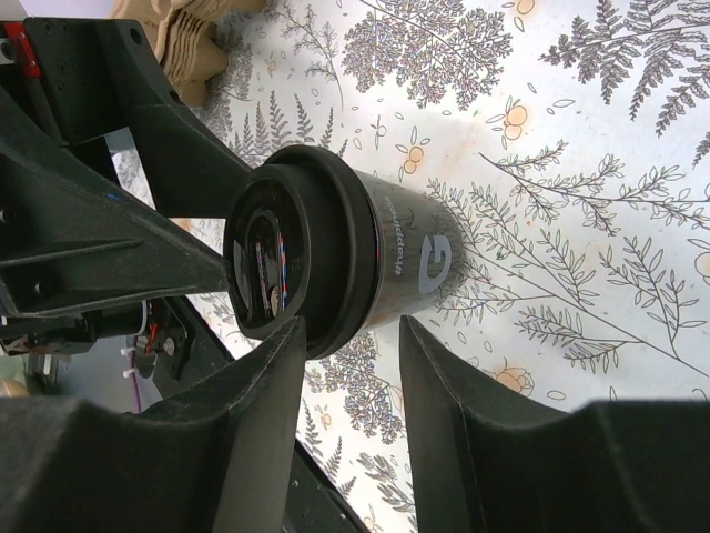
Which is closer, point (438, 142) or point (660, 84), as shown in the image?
point (660, 84)

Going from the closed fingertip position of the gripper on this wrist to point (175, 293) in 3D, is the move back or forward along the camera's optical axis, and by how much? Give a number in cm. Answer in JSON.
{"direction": "forward", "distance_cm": 2.3}

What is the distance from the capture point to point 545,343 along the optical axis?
0.21 m

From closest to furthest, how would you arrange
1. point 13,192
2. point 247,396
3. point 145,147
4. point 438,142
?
point 247,396 → point 13,192 → point 145,147 → point 438,142

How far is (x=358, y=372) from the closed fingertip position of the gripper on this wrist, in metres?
0.15

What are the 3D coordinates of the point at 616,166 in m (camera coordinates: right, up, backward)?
(0.113, 0.046, -0.188)

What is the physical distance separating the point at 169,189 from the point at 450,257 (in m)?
0.15

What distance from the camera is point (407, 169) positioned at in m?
0.26

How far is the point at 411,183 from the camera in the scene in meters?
0.26

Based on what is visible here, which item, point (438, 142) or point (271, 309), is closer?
point (271, 309)

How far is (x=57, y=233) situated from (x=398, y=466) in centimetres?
22.5

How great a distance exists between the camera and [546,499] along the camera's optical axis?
43 millimetres

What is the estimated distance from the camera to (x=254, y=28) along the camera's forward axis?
0.36 meters

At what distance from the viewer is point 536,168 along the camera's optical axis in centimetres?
21.1

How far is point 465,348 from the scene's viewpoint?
24.0cm

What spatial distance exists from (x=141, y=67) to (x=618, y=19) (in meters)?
0.22

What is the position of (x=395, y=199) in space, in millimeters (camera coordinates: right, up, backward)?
(17, 31, -189)

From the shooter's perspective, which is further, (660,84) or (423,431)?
(660,84)

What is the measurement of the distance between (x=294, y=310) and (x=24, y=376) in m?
0.86

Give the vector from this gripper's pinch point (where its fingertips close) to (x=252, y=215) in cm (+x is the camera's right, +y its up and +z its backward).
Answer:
(-4.1, 4.2, -2.9)

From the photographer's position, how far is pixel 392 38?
0.872 ft

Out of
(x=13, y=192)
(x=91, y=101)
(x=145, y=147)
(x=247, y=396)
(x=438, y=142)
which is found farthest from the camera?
(x=438, y=142)

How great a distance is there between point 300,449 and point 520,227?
24.0 centimetres

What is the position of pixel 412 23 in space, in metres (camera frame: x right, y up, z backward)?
(0.034, 0.146, -0.255)

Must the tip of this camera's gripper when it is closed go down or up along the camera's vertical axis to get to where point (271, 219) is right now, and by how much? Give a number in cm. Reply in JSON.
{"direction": "up", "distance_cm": 3.9}

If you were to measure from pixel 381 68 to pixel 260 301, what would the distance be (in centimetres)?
17.6

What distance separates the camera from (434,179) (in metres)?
0.25
